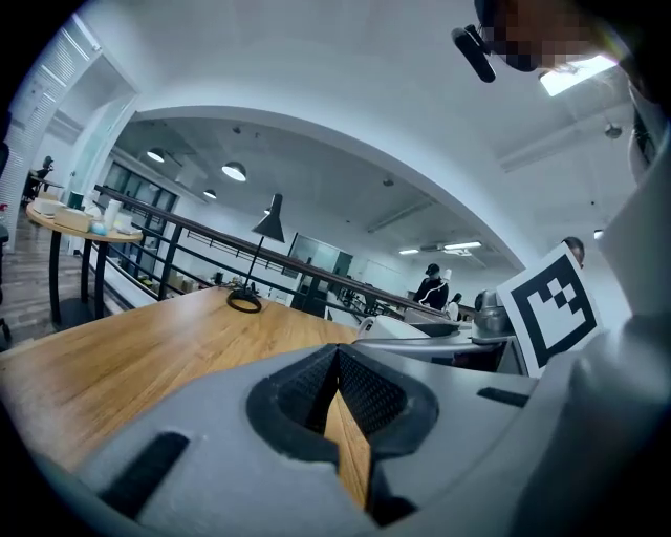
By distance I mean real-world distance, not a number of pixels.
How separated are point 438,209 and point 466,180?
232.7 cm

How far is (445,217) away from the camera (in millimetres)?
3612

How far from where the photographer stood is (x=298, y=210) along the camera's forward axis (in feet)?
20.003

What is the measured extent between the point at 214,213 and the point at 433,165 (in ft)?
23.763

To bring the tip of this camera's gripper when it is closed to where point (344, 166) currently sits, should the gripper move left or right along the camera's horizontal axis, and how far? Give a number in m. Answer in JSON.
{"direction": "right", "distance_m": 0.200}

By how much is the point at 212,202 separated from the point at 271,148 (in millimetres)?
4037

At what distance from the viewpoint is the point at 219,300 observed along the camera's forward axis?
1.710 ft

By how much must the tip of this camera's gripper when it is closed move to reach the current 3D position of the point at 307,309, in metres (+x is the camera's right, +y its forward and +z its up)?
(-0.218, 1.056, -0.266)

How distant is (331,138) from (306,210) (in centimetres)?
518.1

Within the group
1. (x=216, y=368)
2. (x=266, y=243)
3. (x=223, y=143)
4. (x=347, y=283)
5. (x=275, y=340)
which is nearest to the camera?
(x=216, y=368)

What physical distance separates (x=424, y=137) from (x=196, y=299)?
2.302 metres

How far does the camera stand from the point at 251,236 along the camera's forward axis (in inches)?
223.53

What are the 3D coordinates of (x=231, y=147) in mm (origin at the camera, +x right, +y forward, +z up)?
(-2887, 3282, 3341)

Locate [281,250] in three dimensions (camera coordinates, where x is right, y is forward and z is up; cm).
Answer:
(-228.6, 649.1, 74.8)

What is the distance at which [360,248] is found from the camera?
6574 millimetres

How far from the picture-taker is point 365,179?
11.765ft

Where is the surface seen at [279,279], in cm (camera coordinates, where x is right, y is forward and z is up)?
(-235.2, 642.7, -49.3)

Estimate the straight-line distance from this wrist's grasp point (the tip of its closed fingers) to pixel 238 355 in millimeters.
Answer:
337

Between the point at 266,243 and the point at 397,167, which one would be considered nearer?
the point at 397,167

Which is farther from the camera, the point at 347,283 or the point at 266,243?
the point at 266,243

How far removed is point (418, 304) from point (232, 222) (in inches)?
265.05

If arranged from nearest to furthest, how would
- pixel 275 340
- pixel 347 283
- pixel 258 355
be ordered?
pixel 258 355
pixel 275 340
pixel 347 283

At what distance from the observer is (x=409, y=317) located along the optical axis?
34.8 cm

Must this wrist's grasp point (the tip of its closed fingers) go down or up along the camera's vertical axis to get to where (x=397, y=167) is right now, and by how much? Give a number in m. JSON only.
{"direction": "up", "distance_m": 1.006}

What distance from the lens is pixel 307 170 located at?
389.2 centimetres

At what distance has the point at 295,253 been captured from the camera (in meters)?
6.774

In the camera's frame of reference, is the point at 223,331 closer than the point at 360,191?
Yes
